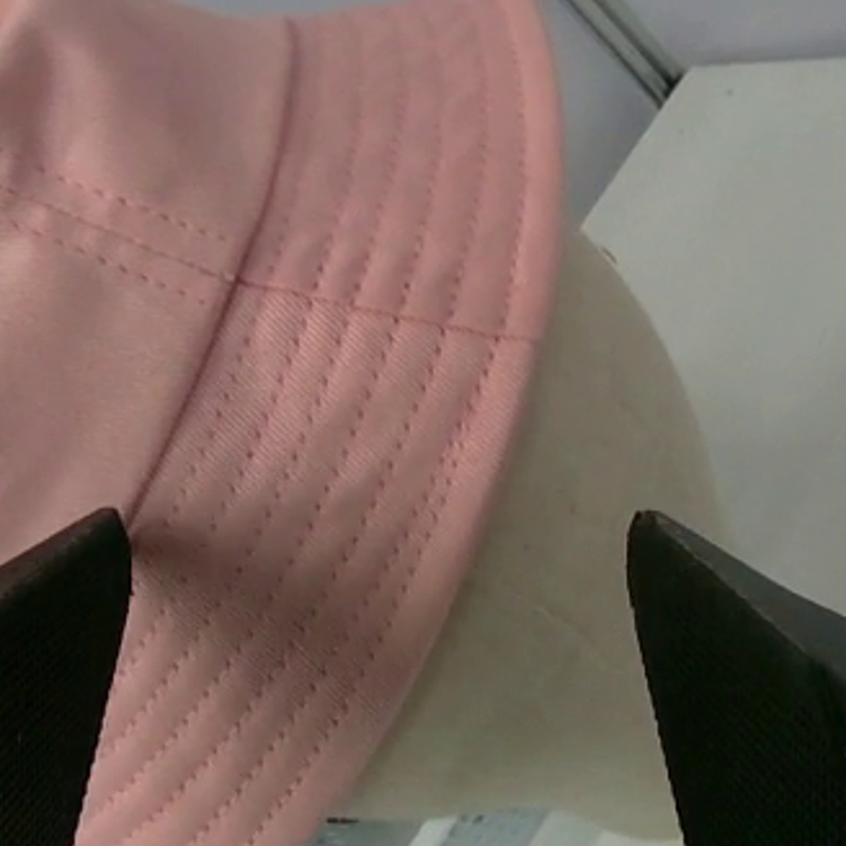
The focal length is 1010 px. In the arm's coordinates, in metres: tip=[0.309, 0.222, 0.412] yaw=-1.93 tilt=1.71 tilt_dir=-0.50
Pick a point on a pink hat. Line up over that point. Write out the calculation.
Pink hat: at (199, 272)
Where the gripper would land: (426, 552)
Offset right in the image ≈ -0.004 m
Offset up in the image ≈ 0.031 m
Image right, in the arm's axes = (cos(yaw), sin(yaw)) = (cos(-1.93), sin(-1.93)) = (-0.352, -0.936)
Image up, in the arm's axes = (-sin(yaw), cos(yaw)) = (0.936, -0.352)
Move = offset right × image right + offset up × image up = -0.004 × (-0.352, -0.936) + 0.031 × (0.936, -0.352) = (0.030, -0.007) m
Target = tip + move = (0.309, 0.222) + (0.030, -0.007) = (0.339, 0.215) m
Length of the move = √(0.030² + (-0.007)²) = 0.031 m
Lined up before moving (within 0.02 m)? 0.031 ≥ 0.02, so no
